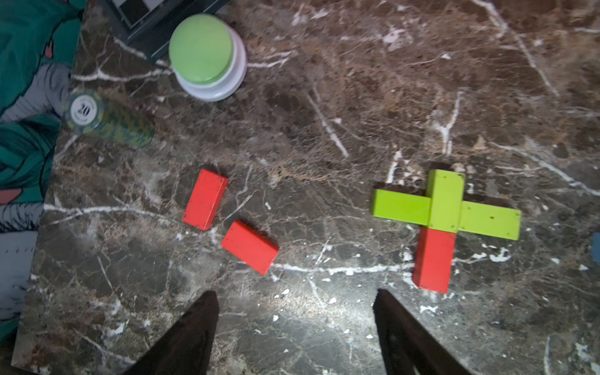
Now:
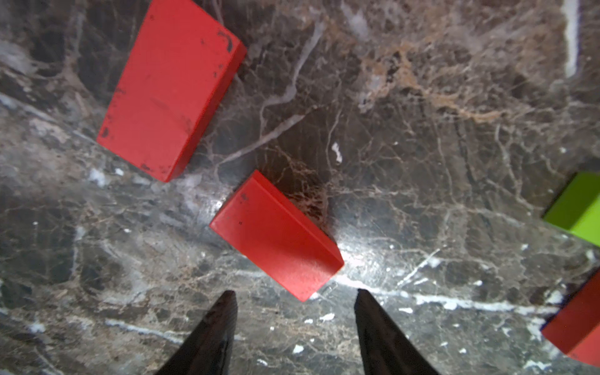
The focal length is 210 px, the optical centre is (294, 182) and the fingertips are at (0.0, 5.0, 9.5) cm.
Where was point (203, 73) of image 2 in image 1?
[214, 190]
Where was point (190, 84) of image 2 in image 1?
[210, 194]
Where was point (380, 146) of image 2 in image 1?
[284, 199]
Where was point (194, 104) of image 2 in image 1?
[212, 200]
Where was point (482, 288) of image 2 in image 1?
[362, 258]
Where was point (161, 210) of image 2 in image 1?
[202, 246]
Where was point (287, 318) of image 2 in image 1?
[265, 296]
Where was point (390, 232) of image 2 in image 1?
[301, 236]
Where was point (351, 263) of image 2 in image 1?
[288, 256]
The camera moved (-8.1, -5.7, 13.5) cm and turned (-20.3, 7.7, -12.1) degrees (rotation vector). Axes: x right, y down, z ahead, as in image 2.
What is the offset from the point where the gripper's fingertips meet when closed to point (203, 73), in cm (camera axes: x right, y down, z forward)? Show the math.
Same point in image 1: (214, 190)
Lens distortion: small
Without the rotation = (214, 190) rotated by (20.3, -7.7, 12.1) degrees = (181, 88)
Shift in x = 181 − 203 = -22 px
Pixels from centre = 181 − 294 = -113 px
Depth = (focal length × move right − pixels from centre × move ahead) / shift = (210 × (-8.1) − (-113) × 13.5) / (-22) = (-1701 − (-1525.5)) / (-22) = -175.5 / (-22) = 8.0 cm
Right of the camera ≈ -3.5 cm
Down from the camera ≈ -3.8 cm
Offset = (right, down, depth) − fingertips = (-3.5, -3.8, 8.0) − (0.0, 5.0, 9.5) = (-3.5, -8.8, -1.5) cm
Between the fingers? no
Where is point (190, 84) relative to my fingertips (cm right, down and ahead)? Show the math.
Same point in image 1: (210, 194)
Lens distortion: small
Without the rotation = (210, 194) rotated by (20.3, -7.7, 12.1) degrees = (176, 92)
Shift in x = 176 − 190 = -14 px
Pixels from centre = 176 − 294 = -118 px
Depth = (focal length × move right − pixels from centre × move ahead) / shift = (210 × (-8.1) − (-118) × 13.5) / (-14) = (-1701 − (-1593)) / (-14) = -108 / (-14) = 7.7 cm
Right of the camera ≈ -3.8 cm
Down from the camera ≈ -3.3 cm
Offset = (right, down, depth) − fingertips = (-3.8, -3.3, 7.7) − (0.0, 5.0, 9.5) = (-3.8, -8.3, -1.8) cm
Between the fingers? no
